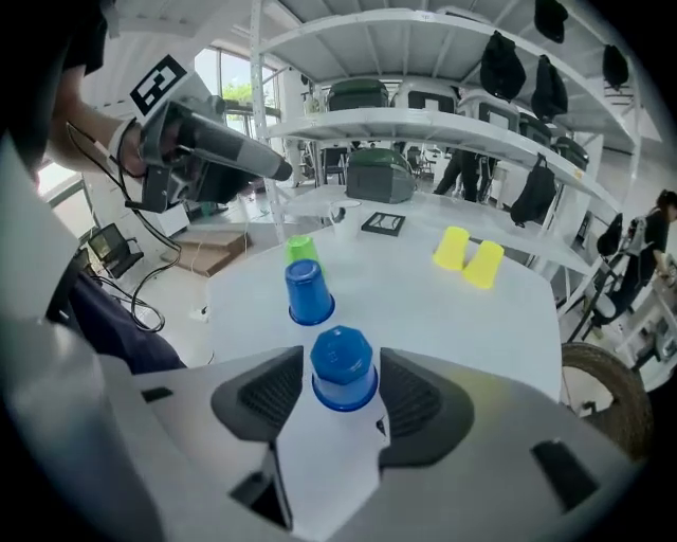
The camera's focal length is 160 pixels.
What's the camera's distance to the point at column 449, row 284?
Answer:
27.4 cm
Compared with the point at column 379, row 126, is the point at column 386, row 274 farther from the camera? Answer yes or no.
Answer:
No
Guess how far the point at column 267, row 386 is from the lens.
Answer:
6.7 cm
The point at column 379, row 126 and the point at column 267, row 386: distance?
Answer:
99.0 cm
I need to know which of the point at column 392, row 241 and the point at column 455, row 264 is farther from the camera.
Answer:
The point at column 392, row 241
